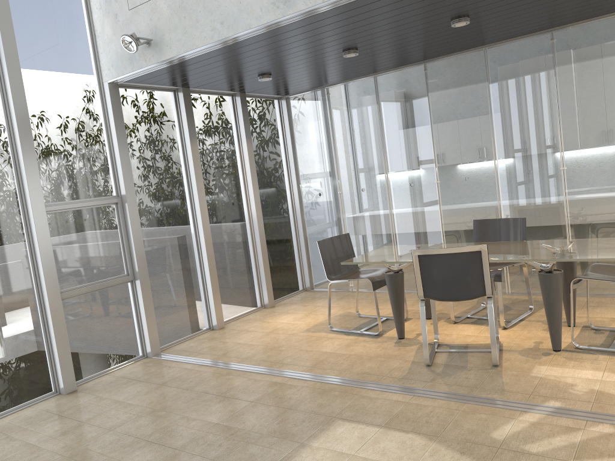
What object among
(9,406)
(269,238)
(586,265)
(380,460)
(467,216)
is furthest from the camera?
(269,238)

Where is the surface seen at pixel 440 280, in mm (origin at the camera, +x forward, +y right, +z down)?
(3974, 993, 374)

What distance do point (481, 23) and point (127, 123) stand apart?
345cm

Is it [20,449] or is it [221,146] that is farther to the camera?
[221,146]

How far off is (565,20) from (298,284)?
14.6 ft

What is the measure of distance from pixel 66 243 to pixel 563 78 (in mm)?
4954

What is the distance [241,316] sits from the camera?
646cm

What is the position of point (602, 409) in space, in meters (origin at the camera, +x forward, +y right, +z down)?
(3.10, 1.72, 1.04)

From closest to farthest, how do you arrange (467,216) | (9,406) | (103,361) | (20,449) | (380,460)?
(380,460), (20,449), (9,406), (103,361), (467,216)

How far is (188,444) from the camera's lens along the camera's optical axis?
10.9 ft

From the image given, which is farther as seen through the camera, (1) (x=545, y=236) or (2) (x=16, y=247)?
(1) (x=545, y=236)

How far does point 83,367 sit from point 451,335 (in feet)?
10.9

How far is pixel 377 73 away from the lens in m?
6.38

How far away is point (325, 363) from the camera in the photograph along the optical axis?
447 cm

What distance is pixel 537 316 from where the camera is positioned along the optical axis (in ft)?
16.4

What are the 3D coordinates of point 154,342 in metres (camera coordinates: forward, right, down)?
(5.28, -1.52, 1.11)

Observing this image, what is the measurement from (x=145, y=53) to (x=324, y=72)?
6.71 feet

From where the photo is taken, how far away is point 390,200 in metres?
6.58

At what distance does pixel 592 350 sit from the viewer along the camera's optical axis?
4.00 meters

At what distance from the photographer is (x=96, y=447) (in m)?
3.46

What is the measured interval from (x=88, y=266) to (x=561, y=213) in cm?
466

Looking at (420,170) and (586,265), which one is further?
(420,170)

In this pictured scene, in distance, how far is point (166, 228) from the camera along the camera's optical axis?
5.61 metres
